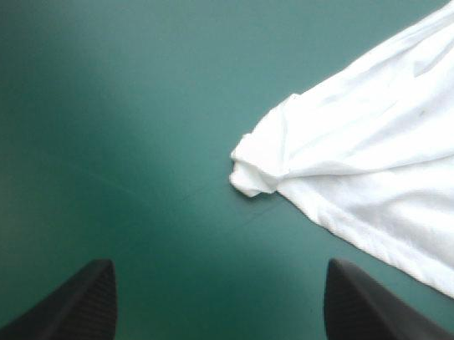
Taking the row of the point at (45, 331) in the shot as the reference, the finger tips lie above it.
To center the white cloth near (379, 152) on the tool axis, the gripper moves 12.2 centimeters right and 2.0 centimeters down.
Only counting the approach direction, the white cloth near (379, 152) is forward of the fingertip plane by 20.1 centimeters.
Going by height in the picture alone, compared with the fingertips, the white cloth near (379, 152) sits higher.
